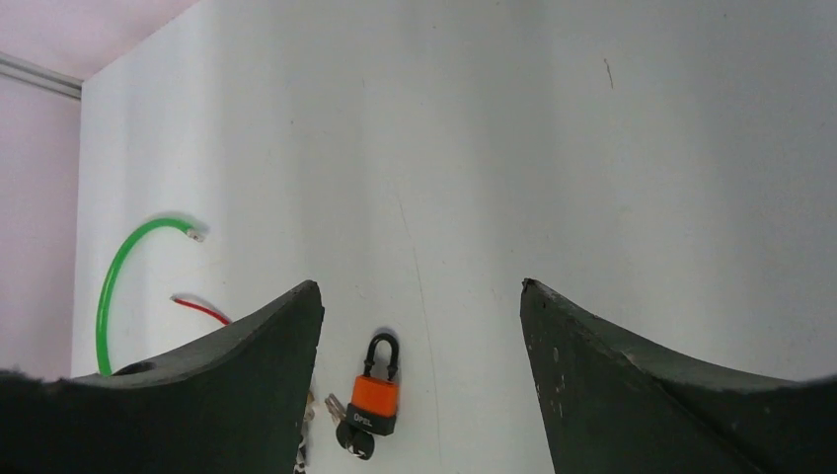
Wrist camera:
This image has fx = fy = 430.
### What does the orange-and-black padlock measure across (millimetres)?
approximately 40 millimeters

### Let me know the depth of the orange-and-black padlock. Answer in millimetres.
approximately 373 millimeters

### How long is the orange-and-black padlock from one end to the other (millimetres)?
approximately 85 millimeters

